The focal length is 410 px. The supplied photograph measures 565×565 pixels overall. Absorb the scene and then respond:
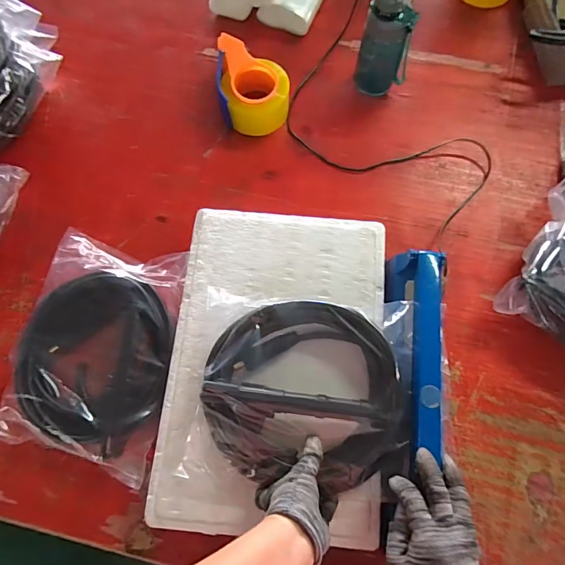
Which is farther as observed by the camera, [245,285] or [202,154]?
[202,154]

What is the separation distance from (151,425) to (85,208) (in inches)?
15.26

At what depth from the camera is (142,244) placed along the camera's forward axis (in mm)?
649

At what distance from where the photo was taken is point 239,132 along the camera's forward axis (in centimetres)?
70.7

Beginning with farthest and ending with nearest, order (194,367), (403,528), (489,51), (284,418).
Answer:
1. (489,51)
2. (194,367)
3. (284,418)
4. (403,528)

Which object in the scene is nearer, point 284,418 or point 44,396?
point 284,418

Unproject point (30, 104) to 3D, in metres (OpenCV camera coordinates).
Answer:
(-0.428, -0.302, 0.697)

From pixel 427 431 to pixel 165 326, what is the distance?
0.360m

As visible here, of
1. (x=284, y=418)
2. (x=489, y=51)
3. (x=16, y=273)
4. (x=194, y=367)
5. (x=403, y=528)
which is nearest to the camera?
(x=403, y=528)

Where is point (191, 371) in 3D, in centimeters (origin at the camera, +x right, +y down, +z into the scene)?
(-12.0, 11.6, 53.7)

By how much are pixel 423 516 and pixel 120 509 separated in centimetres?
38.7

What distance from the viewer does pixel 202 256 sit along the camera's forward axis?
0.586 metres

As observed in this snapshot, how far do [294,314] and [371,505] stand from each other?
246mm

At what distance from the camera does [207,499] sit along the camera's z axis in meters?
0.491

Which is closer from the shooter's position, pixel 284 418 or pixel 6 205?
pixel 284 418

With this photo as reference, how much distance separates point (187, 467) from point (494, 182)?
0.644 m

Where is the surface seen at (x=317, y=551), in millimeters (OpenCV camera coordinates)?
(31, 240, 365)

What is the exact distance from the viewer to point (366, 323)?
0.498 m

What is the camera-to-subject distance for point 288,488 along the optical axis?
15.70 inches

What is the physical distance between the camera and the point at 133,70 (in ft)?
2.599

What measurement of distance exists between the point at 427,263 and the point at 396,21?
0.377 meters

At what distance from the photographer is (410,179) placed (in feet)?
2.308

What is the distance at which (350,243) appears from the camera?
59.3 centimetres
